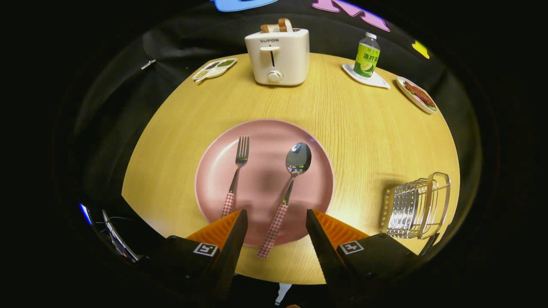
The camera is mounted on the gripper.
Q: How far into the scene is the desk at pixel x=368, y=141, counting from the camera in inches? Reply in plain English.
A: Relative to the camera, the desk at pixel x=368, y=141 sits at a depth of 8.4 inches.
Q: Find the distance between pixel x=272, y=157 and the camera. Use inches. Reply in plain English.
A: The range from the camera to pixel x=272, y=157 is 8.4 inches.
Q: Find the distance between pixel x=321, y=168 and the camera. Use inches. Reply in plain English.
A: The camera sees pixel x=321, y=168 at a depth of 7.5 inches.
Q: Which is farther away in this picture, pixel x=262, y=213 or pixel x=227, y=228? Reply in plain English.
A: Measured from the camera, the farther of pixel x=262, y=213 and pixel x=227, y=228 is pixel x=262, y=213.
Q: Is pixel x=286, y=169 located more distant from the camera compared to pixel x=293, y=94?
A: No.
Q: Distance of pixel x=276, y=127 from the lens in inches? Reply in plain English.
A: In camera coordinates, pixel x=276, y=127 has a depth of 8.8 inches.
